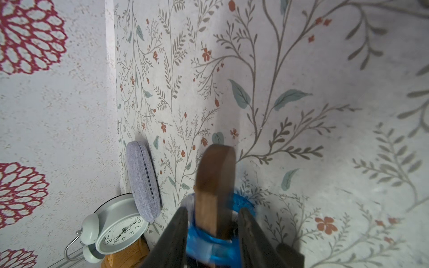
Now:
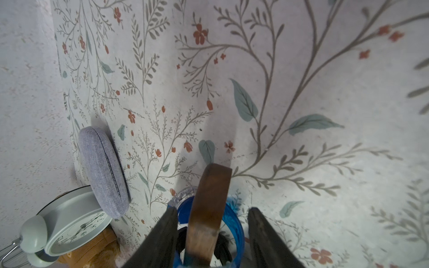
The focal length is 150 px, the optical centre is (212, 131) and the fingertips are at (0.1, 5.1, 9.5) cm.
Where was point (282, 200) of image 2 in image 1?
[281, 172]
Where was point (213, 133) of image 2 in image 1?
[221, 125]
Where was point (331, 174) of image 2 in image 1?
[313, 137]
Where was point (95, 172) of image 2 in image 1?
[135, 177]
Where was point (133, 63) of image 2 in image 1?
[164, 86]
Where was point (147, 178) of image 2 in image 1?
[175, 179]
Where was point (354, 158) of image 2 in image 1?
[326, 117]
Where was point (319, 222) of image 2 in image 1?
[315, 187]
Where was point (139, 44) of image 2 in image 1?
[169, 71]
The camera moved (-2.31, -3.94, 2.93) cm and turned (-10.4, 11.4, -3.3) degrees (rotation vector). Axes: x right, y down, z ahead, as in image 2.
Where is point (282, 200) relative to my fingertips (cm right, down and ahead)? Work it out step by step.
In image 1: (281, 172)
Lens distortion: small
With the camera's turn undone = (281, 172) rotated by (10.4, -11.4, 3.3) degrees = (244, 145)
Disparity in y = 145 - 200 = -55 px
Pixels from centre = 145 - 131 = 14 px
Depth = (focal length * move down - pixels from centre * move ahead) / disparity = (150 * (-3.94) - 14 * 2.93) / (-55) = (-591 - 41.02) / (-55) = -632.02 / (-55) = 11.5 cm
Right of the camera: about 5.4 cm
Down from the camera: about 5.0 cm
Offset = (right, down, depth) - fingertips = (5.4, 5.0, 11.5) - (0.1, 5.1, 9.5) = (5.3, -0.1, 2.0) cm
If I closed now, would that point be between the fingertips? no
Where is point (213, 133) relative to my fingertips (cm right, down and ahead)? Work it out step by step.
In image 1: (221, 125)
Lens distortion: small
With the camera's turn undone = (221, 125) rotated by (10.4, -11.4, 3.3) degrees = (192, 97)
Disparity in y = 97 - 133 = -36 px
Pixels from centre = 97 - 131 = -34 px
Depth = (focal length * move down - pixels from centre * move ahead) / disparity = (150 * (-3.94) - (-34) * 2.93) / (-36) = (-591 - (-99.62)) / (-36) = -491.38 / (-36) = 13.6 cm
Right of the camera = (x - centre x) * depth / focal length = (213 - 212) * 13.6 / 150 = 0.1 cm
Down from the camera = (y - centre y) * depth / focal length = (133 - 131) * 13.6 / 150 = 0.2 cm
Offset = (right, down, depth) - fingertips = (0.1, 0.2, 13.6) - (0.1, 5.1, 9.5) = (0.0, -4.9, 4.1) cm
If I closed now, would that point be between the fingertips? no
